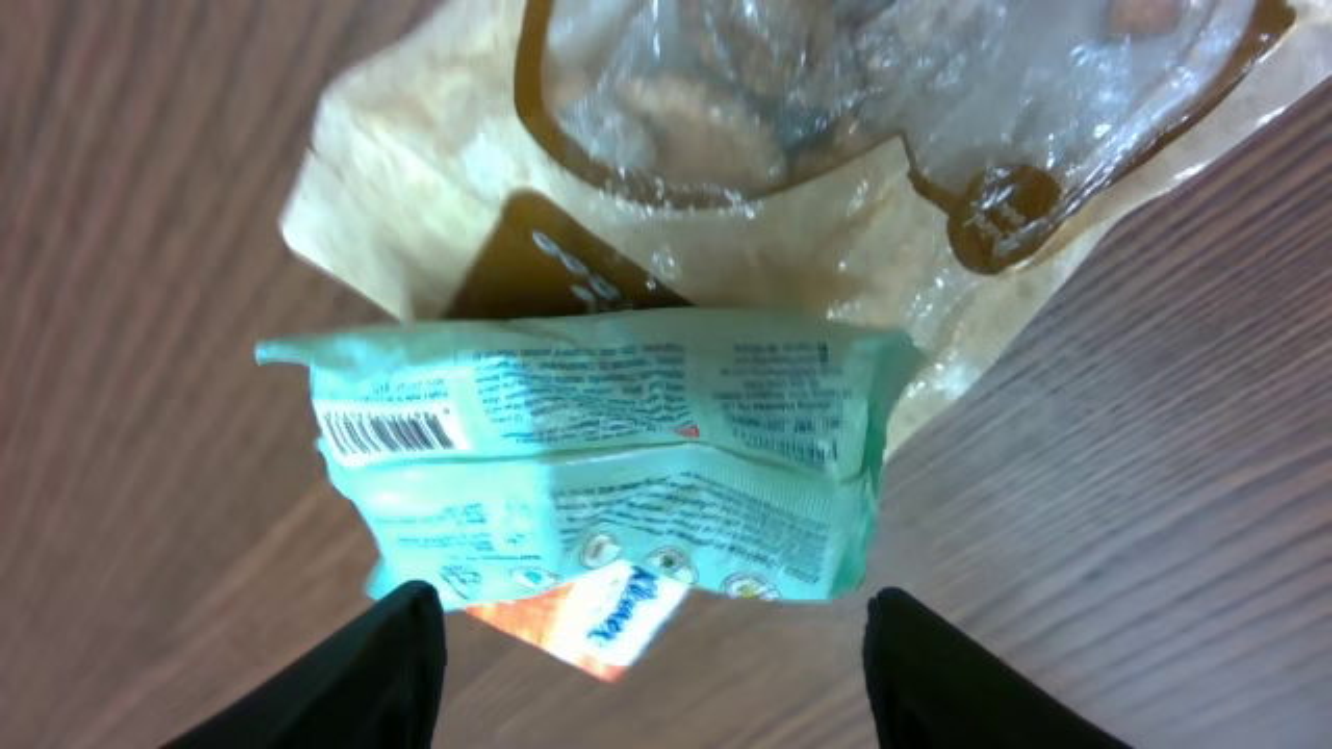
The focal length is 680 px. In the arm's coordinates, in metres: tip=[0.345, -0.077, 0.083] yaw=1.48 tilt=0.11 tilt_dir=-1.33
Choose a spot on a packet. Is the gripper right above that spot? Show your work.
Packet: pixel (556, 446)
Going straight down, the gripper lands at: (677, 485)
Offset right in the picture ≈ -0.022 m
Offset up in the picture ≈ 0.007 m
Picture right, in the arm's axes = (cos(yaw), sin(yaw)) = (cos(1.48), sin(1.48)) = (0.091, 0.996)
Picture up, in the arm's axes = (-sin(yaw), cos(yaw)) = (-0.996, 0.091)
Move = offset right * picture right + offset up * picture up = -0.022 * (0.091, 0.996) + 0.007 * (-0.996, 0.091) = (-0.009, -0.021) m
Goal = tip + move = (0.345, -0.077) + (-0.009, -0.021) = (0.336, -0.098) m
Length of the move = sqrt((-0.009)^2 + (-0.021)^2) = 0.023 m
Lined up (within 0.02 m)? 0.023 >= 0.02, so no
